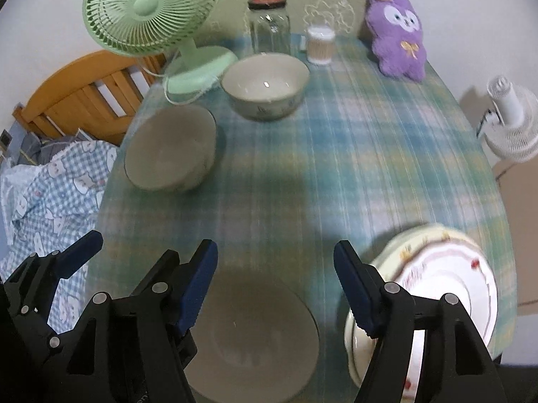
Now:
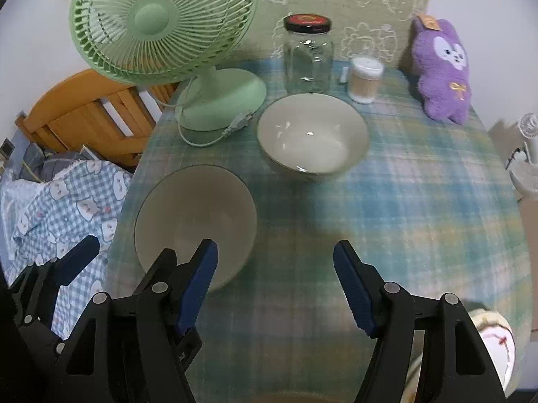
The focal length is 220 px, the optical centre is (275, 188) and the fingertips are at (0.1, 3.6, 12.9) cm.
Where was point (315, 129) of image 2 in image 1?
[270, 79]
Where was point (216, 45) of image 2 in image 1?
[192, 23]
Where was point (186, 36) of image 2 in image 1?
[169, 16]
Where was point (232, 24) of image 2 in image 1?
[203, 6]
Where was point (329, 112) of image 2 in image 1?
[282, 66]
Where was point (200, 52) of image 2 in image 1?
[180, 27]
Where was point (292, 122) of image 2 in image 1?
[252, 75]
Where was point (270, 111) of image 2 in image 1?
[234, 67]
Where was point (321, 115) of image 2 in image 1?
[274, 68]
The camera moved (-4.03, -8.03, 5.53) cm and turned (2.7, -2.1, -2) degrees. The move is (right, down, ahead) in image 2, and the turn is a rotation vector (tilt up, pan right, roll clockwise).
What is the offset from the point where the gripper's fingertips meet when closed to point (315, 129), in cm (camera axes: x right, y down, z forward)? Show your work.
Match in image 1: (270, 79)
Lens distortion: too large to triangulate
Depth: about 27.0 cm
Right of the camera: about 5.1 cm
Down from the camera: about -7.5 cm
Offset = (right, down, depth) - fingertips = (5.1, -7.5, 27.0) - (0.1, 3.6, 12.9) = (5.0, -11.1, 14.1) cm
If I closed now, would that point be between the fingertips? no
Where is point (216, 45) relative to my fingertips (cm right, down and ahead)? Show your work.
Match in image 1: (192, 23)
Lens distortion: too large to triangulate
Depth: about 20.2 cm
Right of the camera: about -6.6 cm
Down from the camera: about -16.0 cm
Offset = (right, down, depth) - fingertips = (-6.6, -16.0, 20.2) - (0.1, 3.6, 12.9) = (-6.7, -19.6, 7.3) cm
If I closed now, would that point be between the fingertips? no
